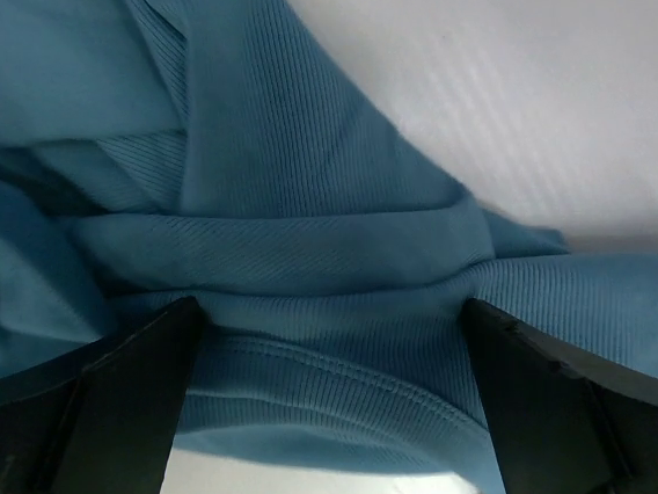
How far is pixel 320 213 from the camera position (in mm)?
136

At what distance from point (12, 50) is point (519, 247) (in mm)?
167

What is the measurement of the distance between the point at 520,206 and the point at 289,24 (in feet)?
0.33

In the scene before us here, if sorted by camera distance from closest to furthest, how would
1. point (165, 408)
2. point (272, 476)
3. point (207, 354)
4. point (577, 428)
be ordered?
point (577, 428)
point (165, 408)
point (207, 354)
point (272, 476)

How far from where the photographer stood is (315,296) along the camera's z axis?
136mm

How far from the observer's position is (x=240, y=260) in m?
0.13

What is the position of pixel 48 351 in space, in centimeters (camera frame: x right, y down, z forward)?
(-8.9, 3.3, 14.3)

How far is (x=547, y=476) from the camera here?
91 millimetres

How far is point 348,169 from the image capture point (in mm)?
137

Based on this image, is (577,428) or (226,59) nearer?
(577,428)

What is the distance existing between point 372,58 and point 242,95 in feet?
0.15

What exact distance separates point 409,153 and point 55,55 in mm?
108

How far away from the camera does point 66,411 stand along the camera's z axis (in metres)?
0.08

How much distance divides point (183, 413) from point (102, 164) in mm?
83

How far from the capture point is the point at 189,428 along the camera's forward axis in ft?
0.48

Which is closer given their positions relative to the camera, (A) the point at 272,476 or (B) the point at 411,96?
(B) the point at 411,96

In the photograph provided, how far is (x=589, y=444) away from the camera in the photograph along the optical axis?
0.247 feet

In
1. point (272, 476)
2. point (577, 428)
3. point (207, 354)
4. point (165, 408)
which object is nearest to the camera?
point (577, 428)

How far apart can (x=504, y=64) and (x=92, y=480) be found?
16.1 cm

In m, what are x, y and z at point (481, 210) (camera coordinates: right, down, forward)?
(0.053, -0.013, 0.155)

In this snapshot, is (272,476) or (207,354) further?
(272,476)

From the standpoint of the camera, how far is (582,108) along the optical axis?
0.15m

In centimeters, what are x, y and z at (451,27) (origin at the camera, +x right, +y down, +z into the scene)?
(4.0, -7.2, 14.6)
